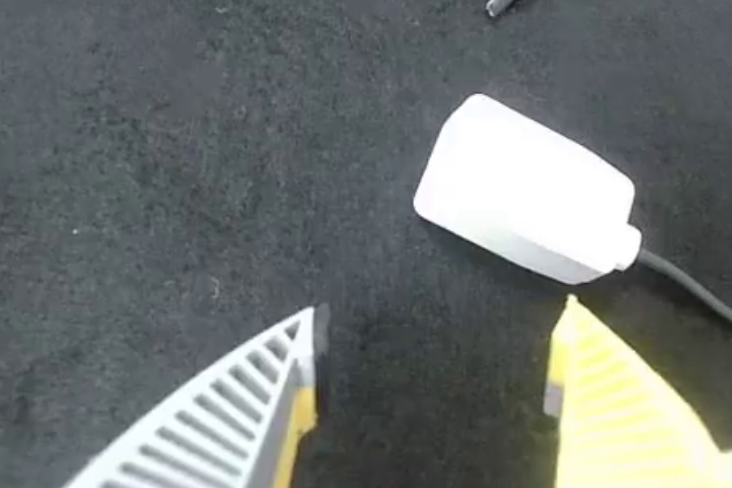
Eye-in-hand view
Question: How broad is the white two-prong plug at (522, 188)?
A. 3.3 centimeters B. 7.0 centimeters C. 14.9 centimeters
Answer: A.

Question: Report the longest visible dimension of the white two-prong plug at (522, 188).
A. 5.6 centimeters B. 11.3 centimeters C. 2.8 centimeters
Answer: A.

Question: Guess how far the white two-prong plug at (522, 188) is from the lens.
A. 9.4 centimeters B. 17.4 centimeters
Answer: B.

